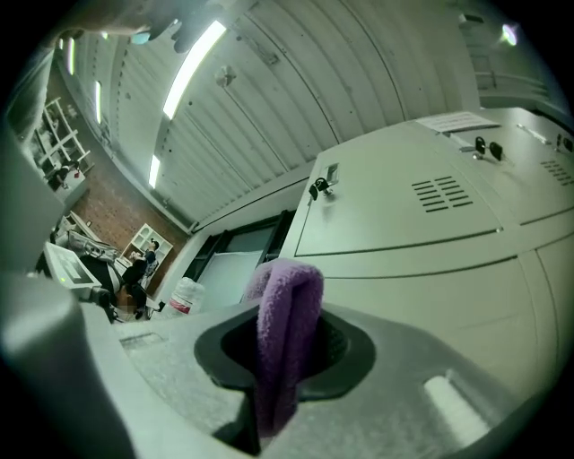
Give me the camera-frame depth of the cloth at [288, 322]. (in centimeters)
6.5 cm.
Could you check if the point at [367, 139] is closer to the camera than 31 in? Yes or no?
Yes.
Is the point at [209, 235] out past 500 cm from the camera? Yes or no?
No.
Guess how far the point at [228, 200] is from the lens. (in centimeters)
258.4 cm.
